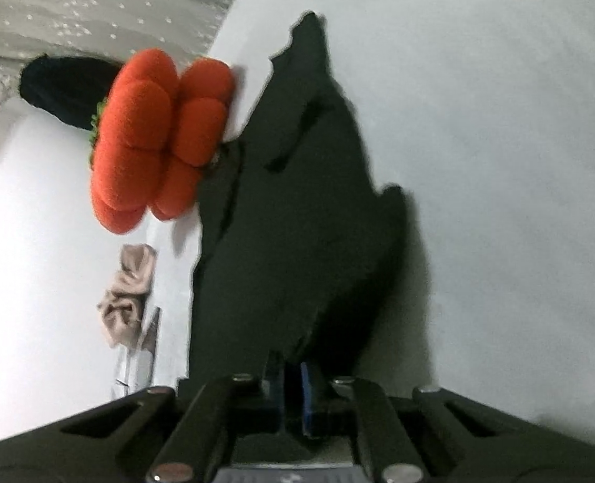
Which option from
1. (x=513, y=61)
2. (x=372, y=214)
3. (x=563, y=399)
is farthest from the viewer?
(x=372, y=214)

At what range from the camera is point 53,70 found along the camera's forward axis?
214.6 cm

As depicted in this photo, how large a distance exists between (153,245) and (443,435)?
1.244 m

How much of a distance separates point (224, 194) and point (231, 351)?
8.92 inches

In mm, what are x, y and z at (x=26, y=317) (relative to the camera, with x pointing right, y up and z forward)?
(-1438, -381, 1685)

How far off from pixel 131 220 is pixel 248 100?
1.070 ft

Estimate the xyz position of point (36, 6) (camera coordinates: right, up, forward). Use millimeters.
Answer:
(-1753, 1647, 1859)

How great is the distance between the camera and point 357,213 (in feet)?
0.782

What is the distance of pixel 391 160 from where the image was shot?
0.228 meters

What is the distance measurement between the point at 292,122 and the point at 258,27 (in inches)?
19.59

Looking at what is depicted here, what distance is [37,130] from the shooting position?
2.233 metres

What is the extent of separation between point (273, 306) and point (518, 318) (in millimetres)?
211

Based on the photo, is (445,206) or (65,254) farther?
(65,254)

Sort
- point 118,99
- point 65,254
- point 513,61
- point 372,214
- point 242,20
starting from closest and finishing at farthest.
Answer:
point 513,61, point 372,214, point 118,99, point 242,20, point 65,254

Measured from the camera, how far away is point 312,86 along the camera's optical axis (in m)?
0.351

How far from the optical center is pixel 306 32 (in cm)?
40.5

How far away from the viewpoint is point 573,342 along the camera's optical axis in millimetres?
105

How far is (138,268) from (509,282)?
1.092 m

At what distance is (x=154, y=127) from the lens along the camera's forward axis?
621 millimetres

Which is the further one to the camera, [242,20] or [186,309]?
[242,20]

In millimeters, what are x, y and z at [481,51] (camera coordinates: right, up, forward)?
(98, 103, 175)

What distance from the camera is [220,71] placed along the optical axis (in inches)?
27.89
